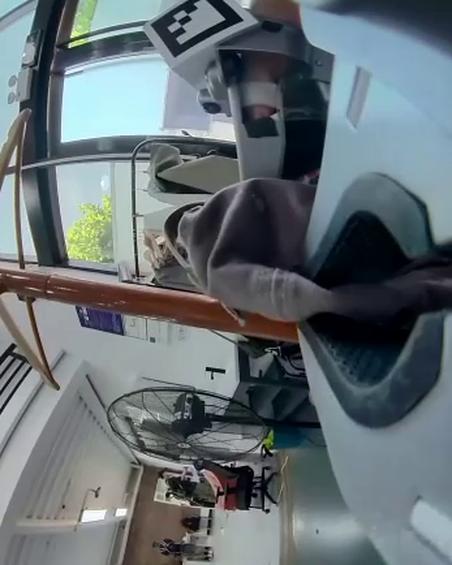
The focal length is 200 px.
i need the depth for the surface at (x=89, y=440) 6.8ft
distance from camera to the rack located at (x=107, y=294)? 0.6ft
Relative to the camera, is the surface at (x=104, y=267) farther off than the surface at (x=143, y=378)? no
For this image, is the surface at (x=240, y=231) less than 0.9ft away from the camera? yes
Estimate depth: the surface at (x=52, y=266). 4.8ft
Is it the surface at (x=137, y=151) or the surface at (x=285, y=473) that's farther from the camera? the surface at (x=285, y=473)
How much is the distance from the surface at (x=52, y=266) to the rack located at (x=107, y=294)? 6.6ft
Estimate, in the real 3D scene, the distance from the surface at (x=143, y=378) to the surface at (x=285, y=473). 6.3ft
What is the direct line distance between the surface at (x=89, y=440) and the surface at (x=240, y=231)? 12.7ft
